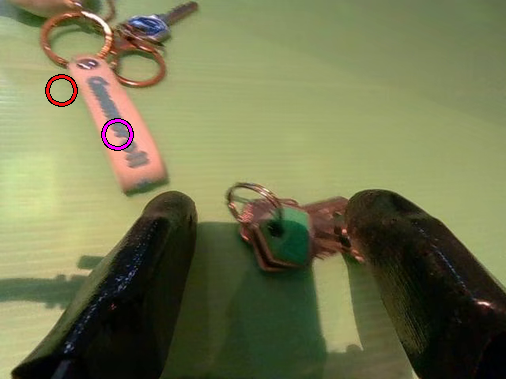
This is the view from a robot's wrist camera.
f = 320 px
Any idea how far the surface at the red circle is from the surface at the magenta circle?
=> 4.2 cm.
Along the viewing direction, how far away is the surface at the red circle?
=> 12.7 cm.
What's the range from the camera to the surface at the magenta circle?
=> 10.7 cm.
